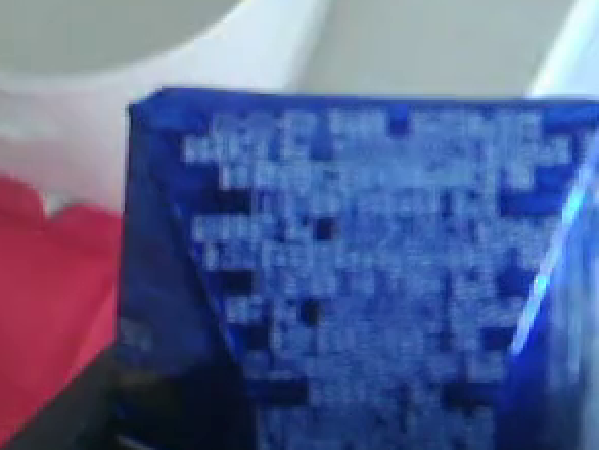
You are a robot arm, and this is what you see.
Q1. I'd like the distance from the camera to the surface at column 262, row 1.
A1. 9.3 in

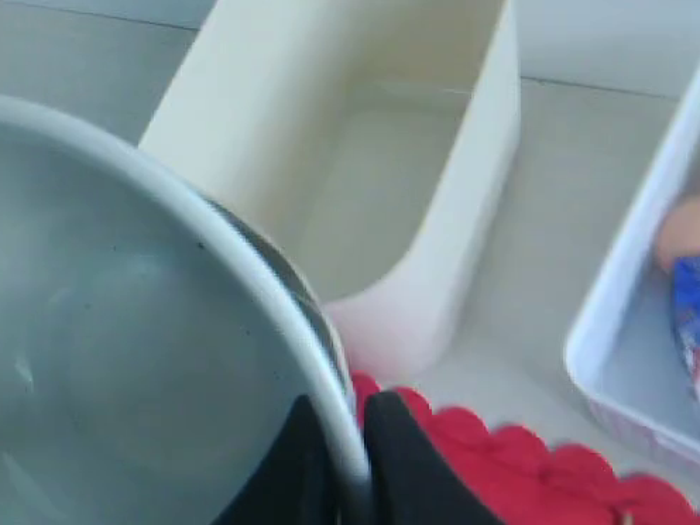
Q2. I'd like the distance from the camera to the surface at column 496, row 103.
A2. 14.8 in

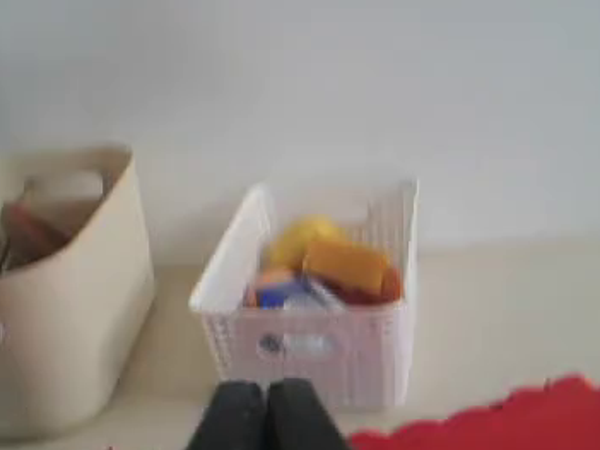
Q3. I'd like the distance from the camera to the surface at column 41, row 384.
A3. 22.4 in

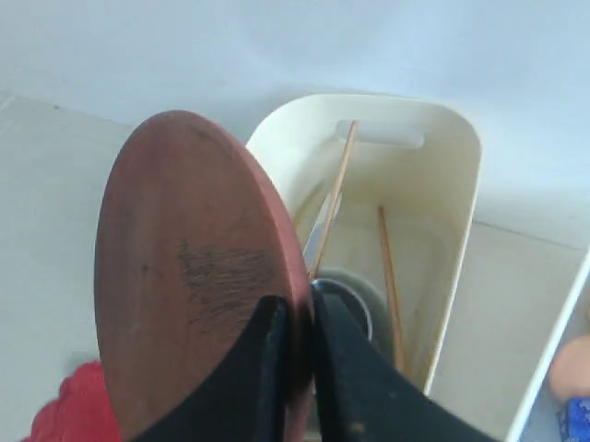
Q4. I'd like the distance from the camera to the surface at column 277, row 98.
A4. 16.8 in

